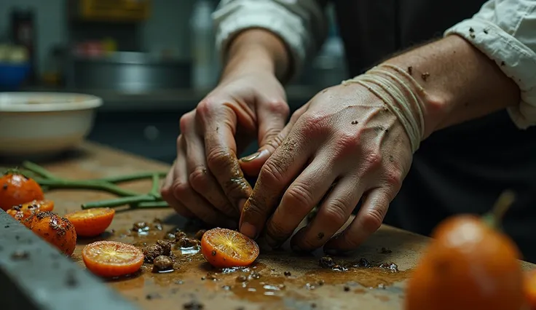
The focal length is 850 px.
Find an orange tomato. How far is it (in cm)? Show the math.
Pixel: (112, 258)
Endpoints: (81, 256), (143, 260)
Span in pixels = √((143 - 81)² + (260 - 256)²) = 62 px
True span ≈ 4.3 cm
Distance from the camera = focal length × true span / span in pixels = 850 × 4.3 / 62 = 59.0 cm
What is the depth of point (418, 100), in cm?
67.5
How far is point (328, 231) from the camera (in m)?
0.64
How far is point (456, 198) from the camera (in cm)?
89.5
